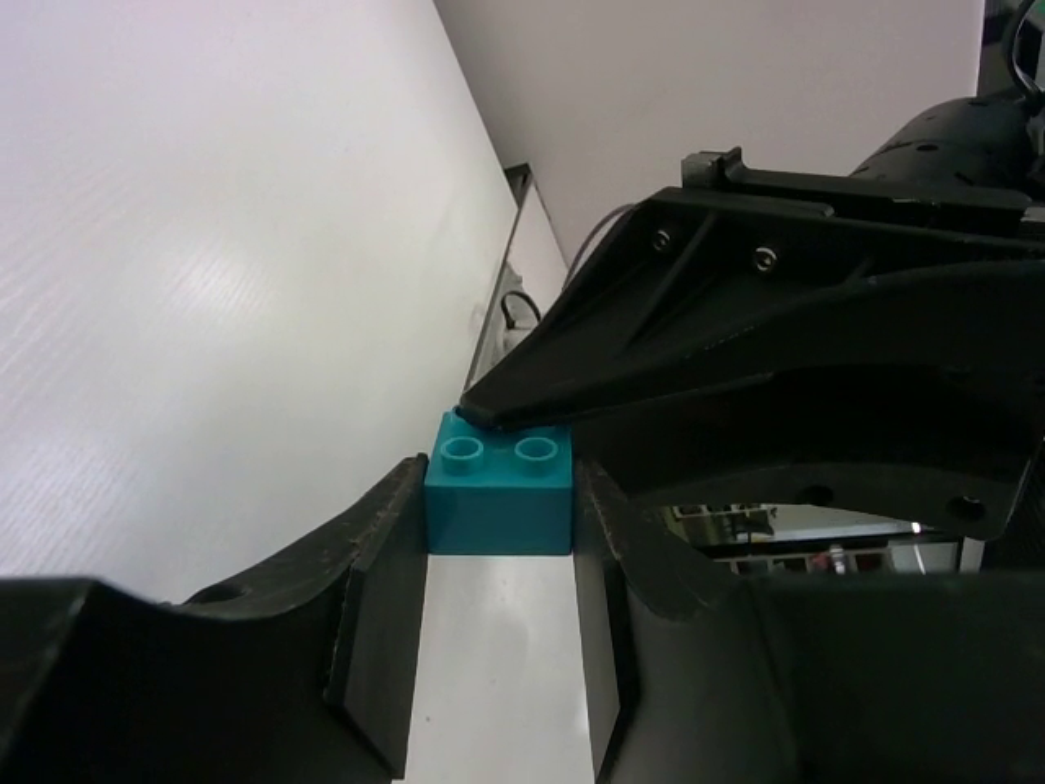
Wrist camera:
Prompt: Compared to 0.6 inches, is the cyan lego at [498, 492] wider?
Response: Yep

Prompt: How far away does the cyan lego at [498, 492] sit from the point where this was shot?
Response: Approx. 5.1 inches

